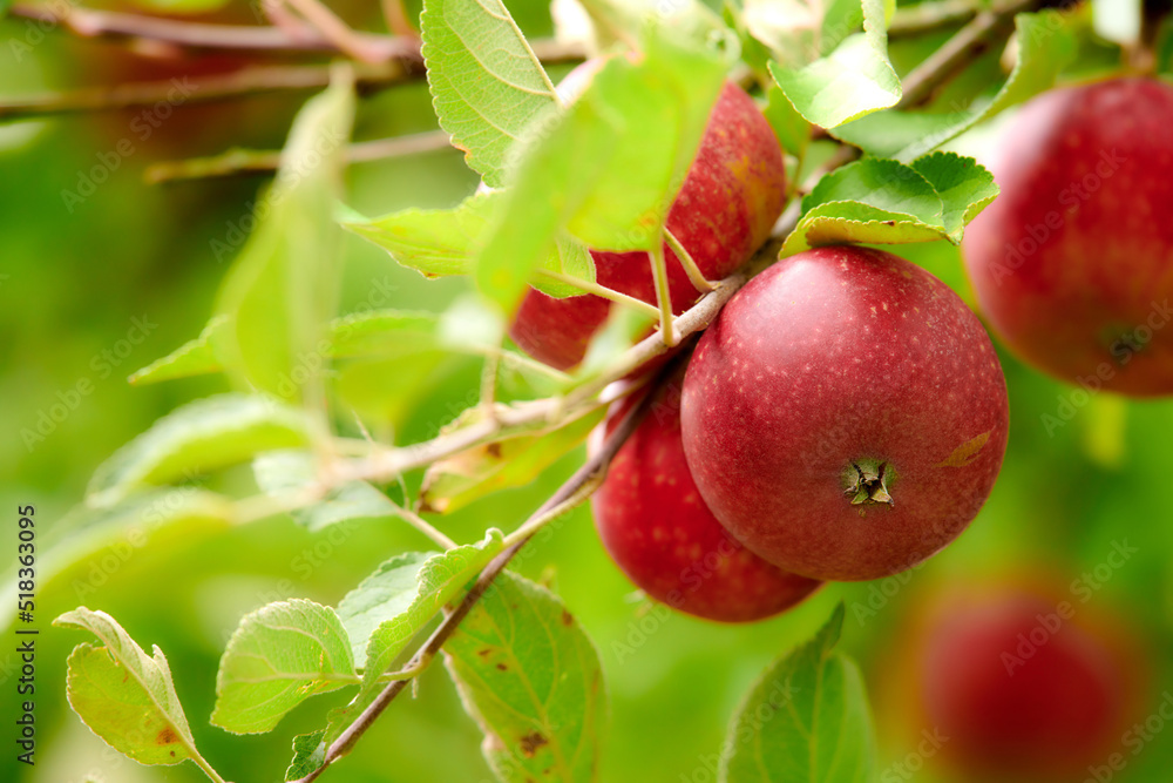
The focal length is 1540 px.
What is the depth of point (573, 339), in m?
0.38
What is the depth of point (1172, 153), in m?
0.43
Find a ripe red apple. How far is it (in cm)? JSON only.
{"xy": [845, 413], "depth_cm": 32.5}
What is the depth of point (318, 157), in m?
0.25
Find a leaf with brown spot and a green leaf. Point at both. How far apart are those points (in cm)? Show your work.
Leaf with brown spot: at (500, 465), depth ≈ 36.6 cm
Green leaf: at (291, 256), depth ≈ 24.9 cm
Difference in the image plane ≈ 4.8 cm
Depth difference = 36.6 - 24.9 = 11.7 cm
Straight-line distance = √(difference in the image plane² + depth difference²) = √(4.8² + 11.7²) = 12.6 cm
